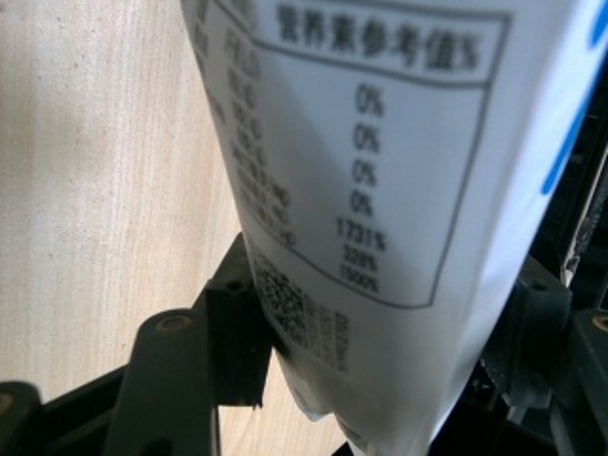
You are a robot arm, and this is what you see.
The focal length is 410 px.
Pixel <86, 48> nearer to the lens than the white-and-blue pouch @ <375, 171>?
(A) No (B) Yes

(A)

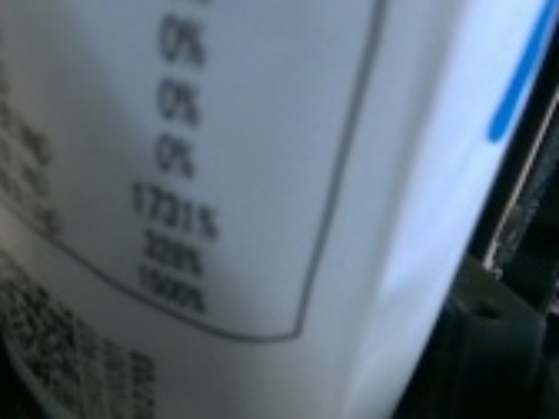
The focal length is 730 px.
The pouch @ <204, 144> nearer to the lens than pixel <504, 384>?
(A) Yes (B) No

(A)

